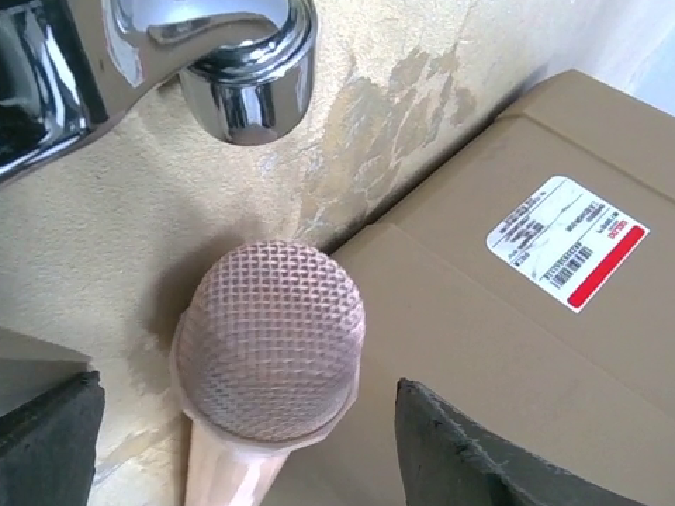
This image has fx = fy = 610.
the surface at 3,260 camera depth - 0.096 m
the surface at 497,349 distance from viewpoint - 0.192 m
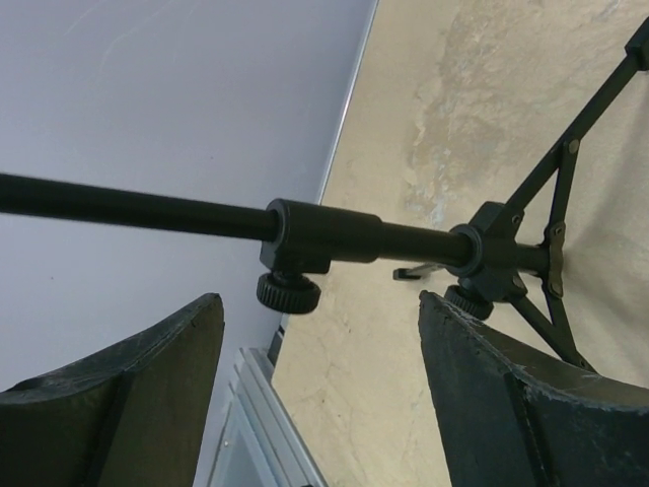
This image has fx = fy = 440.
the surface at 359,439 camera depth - 0.347 m
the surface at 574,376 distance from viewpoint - 0.077 m
